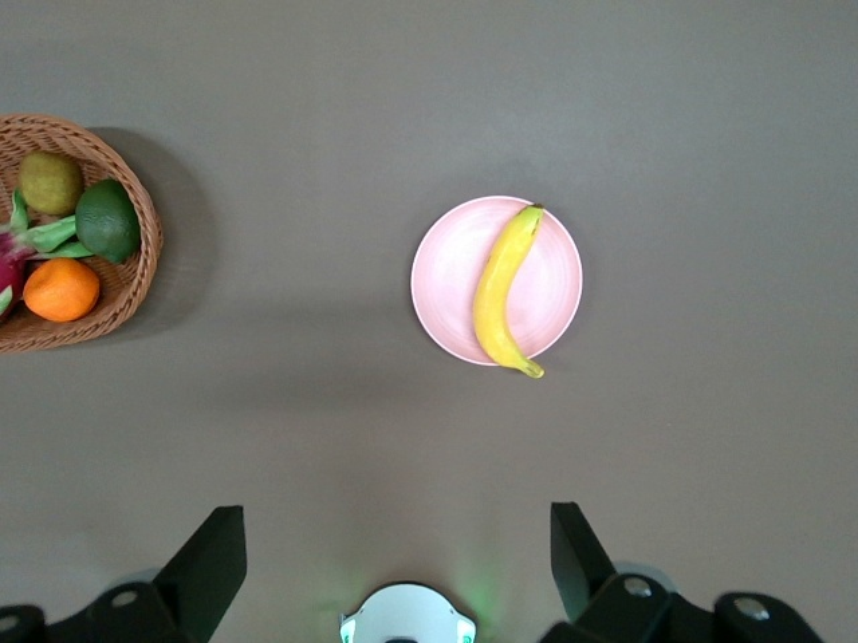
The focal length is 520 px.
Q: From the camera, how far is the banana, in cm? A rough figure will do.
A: Approximately 58 centimeters.
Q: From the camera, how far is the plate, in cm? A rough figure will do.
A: Approximately 62 centimeters.
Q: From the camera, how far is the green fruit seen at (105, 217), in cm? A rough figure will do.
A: Approximately 55 centimeters.
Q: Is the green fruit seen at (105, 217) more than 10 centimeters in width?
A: No.
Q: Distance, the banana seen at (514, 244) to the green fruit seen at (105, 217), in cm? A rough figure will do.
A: Approximately 44 centimeters.
